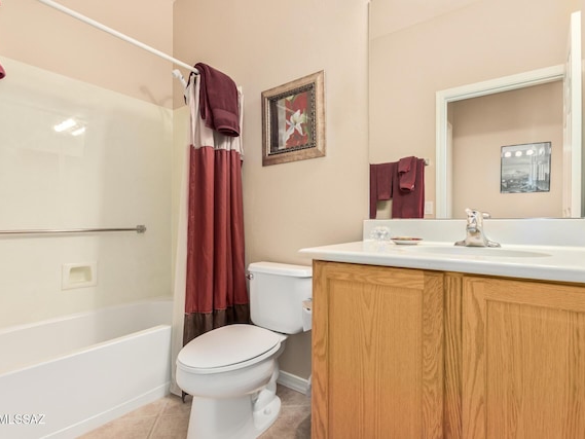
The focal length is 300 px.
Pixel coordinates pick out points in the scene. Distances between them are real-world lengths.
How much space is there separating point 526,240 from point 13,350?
2376mm

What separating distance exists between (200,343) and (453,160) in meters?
1.34

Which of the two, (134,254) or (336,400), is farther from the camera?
(134,254)

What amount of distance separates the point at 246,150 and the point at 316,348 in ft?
4.37

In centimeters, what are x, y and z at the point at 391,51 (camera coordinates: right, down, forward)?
(45, -77, 140)

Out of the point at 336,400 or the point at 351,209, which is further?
the point at 351,209

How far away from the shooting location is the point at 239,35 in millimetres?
1939

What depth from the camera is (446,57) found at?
4.27ft

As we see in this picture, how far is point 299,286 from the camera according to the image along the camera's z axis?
1.45 m

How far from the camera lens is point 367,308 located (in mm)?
894

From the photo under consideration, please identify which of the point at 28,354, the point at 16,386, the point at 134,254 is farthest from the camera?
the point at 134,254

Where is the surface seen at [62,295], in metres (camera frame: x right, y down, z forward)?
(-1.37, 0.45, 1.76)

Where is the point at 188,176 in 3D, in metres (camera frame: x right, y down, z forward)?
(-0.58, -0.24, 1.65)

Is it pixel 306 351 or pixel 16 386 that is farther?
pixel 306 351

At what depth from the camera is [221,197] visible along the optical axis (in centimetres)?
169

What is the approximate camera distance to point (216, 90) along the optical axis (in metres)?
1.64

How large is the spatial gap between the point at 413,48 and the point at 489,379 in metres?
1.32

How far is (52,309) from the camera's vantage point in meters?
1.72

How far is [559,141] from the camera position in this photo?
110 centimetres

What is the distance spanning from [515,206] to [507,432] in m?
0.79

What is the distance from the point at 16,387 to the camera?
115cm

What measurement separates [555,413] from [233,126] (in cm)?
165

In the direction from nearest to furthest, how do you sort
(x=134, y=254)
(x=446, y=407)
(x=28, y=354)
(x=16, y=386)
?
(x=446, y=407), (x=16, y=386), (x=28, y=354), (x=134, y=254)
